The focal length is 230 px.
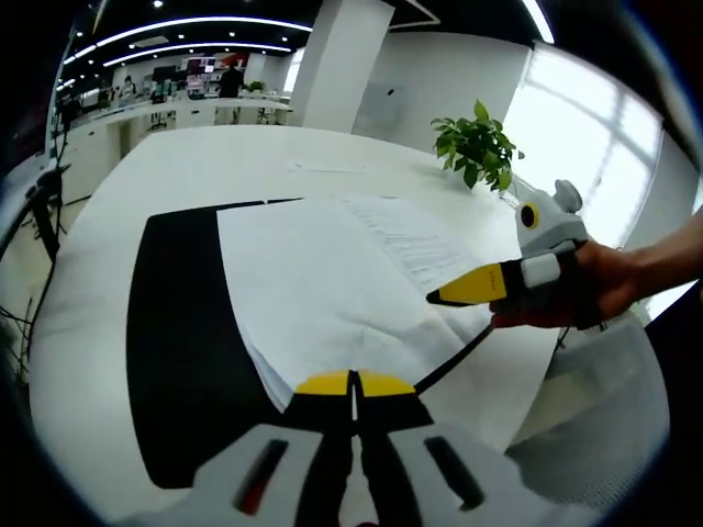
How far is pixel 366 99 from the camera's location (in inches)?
117.49

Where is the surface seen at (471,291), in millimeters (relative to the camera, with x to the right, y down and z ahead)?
(86, 21, 153)

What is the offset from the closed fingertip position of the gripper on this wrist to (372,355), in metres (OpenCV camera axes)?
(0.012, 0.017, 0.065)

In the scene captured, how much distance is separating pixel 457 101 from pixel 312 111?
1.753 meters

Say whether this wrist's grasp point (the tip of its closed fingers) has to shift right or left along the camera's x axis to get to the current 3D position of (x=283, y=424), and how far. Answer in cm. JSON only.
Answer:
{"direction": "left", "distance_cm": 2.7}

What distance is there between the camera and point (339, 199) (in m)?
0.381

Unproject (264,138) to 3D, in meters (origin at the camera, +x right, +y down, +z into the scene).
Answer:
(-0.293, -0.405, 0.633)

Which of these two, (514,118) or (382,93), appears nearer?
(514,118)

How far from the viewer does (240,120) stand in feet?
11.876

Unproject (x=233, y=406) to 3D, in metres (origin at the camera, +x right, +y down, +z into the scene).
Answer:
(-0.082, 0.098, 0.120)

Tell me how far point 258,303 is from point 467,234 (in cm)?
43.9

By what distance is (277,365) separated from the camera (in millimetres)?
153

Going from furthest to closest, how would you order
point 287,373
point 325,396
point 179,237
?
point 179,237 > point 287,373 > point 325,396

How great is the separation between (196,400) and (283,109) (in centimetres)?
249.1

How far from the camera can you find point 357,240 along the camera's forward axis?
0.299 m

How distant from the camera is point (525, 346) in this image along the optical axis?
0.793 ft

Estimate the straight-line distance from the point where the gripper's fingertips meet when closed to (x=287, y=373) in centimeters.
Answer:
6.7

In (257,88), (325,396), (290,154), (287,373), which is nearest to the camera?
(325,396)

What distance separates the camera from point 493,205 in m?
0.824

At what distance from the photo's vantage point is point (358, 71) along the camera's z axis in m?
2.164

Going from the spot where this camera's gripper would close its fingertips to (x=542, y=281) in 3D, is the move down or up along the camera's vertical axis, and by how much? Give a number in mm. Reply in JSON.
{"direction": "up", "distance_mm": 45}

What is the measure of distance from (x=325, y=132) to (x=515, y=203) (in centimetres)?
121.2

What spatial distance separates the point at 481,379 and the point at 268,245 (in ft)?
0.902

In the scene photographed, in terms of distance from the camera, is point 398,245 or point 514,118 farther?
point 514,118

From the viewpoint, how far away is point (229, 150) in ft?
1.578

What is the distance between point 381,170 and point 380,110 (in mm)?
3016

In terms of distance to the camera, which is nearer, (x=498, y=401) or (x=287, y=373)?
(x=287, y=373)
